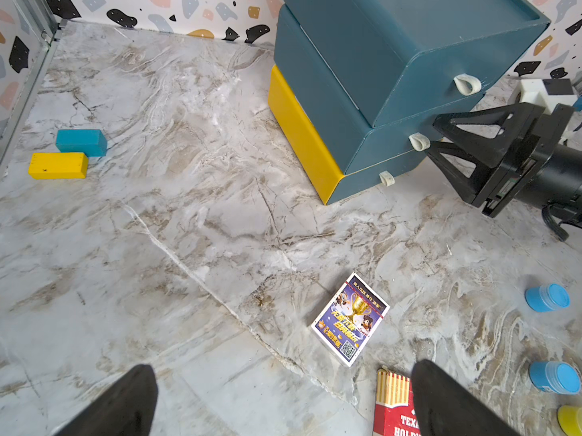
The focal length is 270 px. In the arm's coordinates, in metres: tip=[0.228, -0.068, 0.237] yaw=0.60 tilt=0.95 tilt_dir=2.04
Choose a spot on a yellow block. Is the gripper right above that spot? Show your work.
Yellow block: at (56, 165)
Spot straight below the gripper: (247, 368)
Error right in the picture ≈ -0.254 m
Error up in the picture ≈ 0.217 m
Picture right, in the arm's axes = (cos(yaw), sin(yaw)) = (cos(0.60), sin(0.60)) = (0.825, 0.565)
Picture up, in the arm's axes = (-sin(yaw), cos(yaw)) = (-0.565, 0.825)
Move = error right × picture right + error up × picture up = -0.254 × (0.825, 0.565) + 0.217 × (-0.565, 0.825) = (-0.332, 0.036) m
New position = tip + move = (0.228, -0.068) + (-0.332, 0.036) = (-0.104, -0.032) m
Distance to move = √((-0.332)² + 0.036²) = 0.334 m
Lined up (within 0.02 m)? 0.334 ≥ 0.02, so no
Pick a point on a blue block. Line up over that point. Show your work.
Blue block: at (85, 141)
Spot straight below the gripper: (247, 368)
Error right in the picture ≈ -0.224 m
Error up in the picture ≈ 0.248 m
Picture right, in the arm's axes = (cos(yaw), sin(yaw)) = (cos(0.60), sin(0.60)) = (0.825, 0.565)
Picture up, in the arm's axes = (-sin(yaw), cos(yaw)) = (-0.565, 0.825)
Move = error right × picture right + error up × picture up = -0.224 × (0.825, 0.565) + 0.248 × (-0.565, 0.825) = (-0.325, 0.078) m
New position = tip + move = (0.228, -0.068) + (-0.325, 0.078) = (-0.097, 0.010) m
Distance to move = √((-0.325)² + 0.078²) = 0.334 m
Lined up before the move (within 0.02 m)? 0.334 ≥ 0.02, so no
